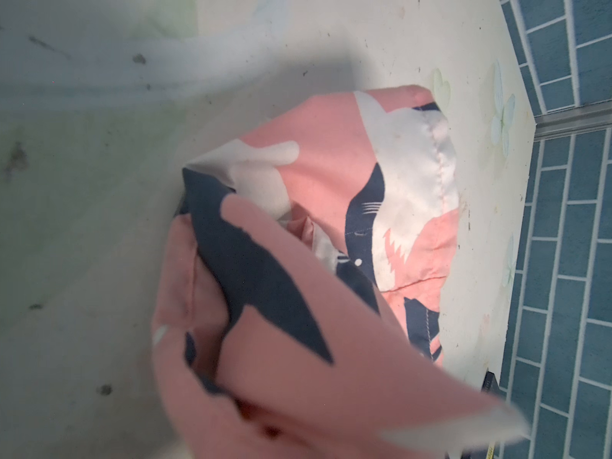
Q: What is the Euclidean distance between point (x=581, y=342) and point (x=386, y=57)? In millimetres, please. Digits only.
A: 568
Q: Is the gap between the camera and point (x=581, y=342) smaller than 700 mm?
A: Yes.
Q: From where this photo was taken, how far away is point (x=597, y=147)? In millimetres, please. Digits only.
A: 443
